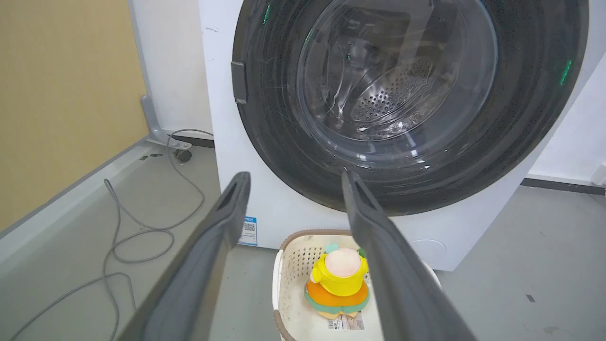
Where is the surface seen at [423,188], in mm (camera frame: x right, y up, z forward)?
(231, -44, 433)

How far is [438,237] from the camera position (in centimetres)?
54.1

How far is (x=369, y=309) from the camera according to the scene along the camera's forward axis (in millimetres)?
537

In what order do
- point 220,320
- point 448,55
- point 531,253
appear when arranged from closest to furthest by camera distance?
point 448,55 → point 220,320 → point 531,253

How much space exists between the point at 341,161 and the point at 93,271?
69.4 cm

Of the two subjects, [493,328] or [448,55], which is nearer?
[448,55]

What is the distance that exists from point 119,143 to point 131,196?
0.230 meters

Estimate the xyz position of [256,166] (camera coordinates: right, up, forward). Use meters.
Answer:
(-0.093, -0.002, 0.484)

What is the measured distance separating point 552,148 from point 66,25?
180.7 cm

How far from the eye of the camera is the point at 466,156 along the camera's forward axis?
0.395 meters

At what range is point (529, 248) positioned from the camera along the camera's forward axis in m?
0.723

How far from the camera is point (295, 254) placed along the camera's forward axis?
54.3 cm

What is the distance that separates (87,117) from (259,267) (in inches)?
29.57

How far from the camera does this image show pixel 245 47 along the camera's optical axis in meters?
0.337

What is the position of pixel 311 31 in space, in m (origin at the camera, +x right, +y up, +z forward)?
(0.017, 0.209, 0.357)

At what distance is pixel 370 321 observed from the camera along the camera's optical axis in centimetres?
51.8

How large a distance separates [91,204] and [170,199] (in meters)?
0.261

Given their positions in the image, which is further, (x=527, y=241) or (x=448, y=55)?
(x=527, y=241)

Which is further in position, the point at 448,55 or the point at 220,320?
the point at 220,320

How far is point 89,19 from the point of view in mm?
688

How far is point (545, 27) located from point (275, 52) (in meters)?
0.367

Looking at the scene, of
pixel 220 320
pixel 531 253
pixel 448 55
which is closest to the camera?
pixel 448 55

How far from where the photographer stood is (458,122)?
40.9cm
